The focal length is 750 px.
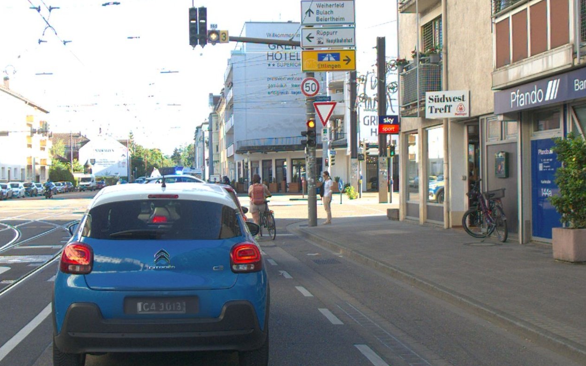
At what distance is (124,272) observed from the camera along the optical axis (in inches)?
215

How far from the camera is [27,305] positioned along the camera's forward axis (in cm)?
913

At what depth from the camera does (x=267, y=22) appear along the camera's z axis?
74115 mm

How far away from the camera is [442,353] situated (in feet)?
22.9

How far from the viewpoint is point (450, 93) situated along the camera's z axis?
1796 centimetres

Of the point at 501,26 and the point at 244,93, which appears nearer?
the point at 501,26

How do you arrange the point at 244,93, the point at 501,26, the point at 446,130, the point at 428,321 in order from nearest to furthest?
the point at 428,321 < the point at 501,26 < the point at 446,130 < the point at 244,93

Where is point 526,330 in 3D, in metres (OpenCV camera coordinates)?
(2.29, 1.39, 7.60)

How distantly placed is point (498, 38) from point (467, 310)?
7.59m

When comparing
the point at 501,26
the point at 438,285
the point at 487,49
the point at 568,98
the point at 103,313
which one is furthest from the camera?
the point at 487,49

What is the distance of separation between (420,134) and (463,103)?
378cm

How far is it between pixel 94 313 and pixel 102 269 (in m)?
0.31

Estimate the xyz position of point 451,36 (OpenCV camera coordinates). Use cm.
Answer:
(395, -350, 1907)

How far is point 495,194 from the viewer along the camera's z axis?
15744mm

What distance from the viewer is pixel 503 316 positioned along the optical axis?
26.6 ft

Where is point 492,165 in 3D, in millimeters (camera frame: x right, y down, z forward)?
(4402, -362, 17009)

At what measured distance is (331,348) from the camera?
7.13 meters

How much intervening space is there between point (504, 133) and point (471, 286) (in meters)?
7.14

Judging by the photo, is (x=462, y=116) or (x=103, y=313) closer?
(x=103, y=313)

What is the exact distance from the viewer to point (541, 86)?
1347 cm

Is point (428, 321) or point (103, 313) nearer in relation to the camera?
point (103, 313)

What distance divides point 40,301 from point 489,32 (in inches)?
450

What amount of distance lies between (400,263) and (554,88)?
3.83 metres
